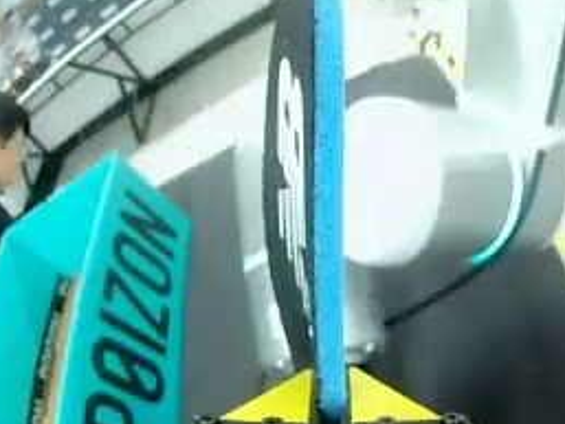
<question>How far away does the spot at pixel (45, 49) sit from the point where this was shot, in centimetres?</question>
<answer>242.5 cm</answer>
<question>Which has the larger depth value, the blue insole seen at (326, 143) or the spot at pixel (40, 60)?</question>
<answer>the spot at pixel (40, 60)</answer>
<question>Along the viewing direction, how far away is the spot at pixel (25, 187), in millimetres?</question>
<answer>3205 mm</answer>
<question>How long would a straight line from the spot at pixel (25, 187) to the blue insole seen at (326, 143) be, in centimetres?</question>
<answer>371.0 cm</answer>
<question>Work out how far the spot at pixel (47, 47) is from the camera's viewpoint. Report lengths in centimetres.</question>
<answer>241.0 cm</answer>
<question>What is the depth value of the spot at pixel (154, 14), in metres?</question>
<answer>2.742 m</answer>
